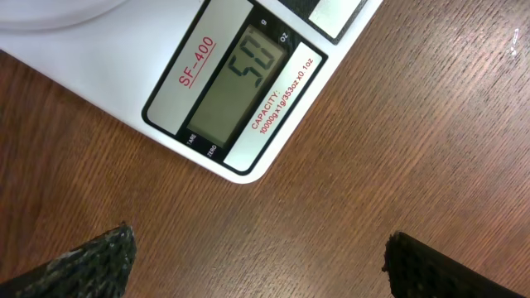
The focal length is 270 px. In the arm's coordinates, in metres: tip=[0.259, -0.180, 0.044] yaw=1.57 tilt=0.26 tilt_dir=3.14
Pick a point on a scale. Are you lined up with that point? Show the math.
Scale: at (124, 67)
Going straight down, the gripper lands at: (264, 190)
Gap right in the image ≈ -0.058 m
Gap up in the image ≈ 0.062 m
Image right, in the arm's axes = (cos(yaw), sin(yaw)) = (cos(1.57), sin(1.57)) = (0.001, 1.000)
Image up, in the arm's axes = (-sin(yaw), cos(yaw)) = (-1.000, 0.001)
Move = gap right × image right + gap up × image up = -0.058 × (0.001, 1.000) + 0.062 × (-1.000, 0.001) = (-0.062, -0.058) m
Goal = tip + move = (0.259, -0.180) + (-0.062, -0.058) = (0.197, -0.238) m
Distance to move = √((-0.062)² + (-0.058)²) = 0.085 m
Lined up (within 0.02 m)? 0.085 ≥ 0.02, so no
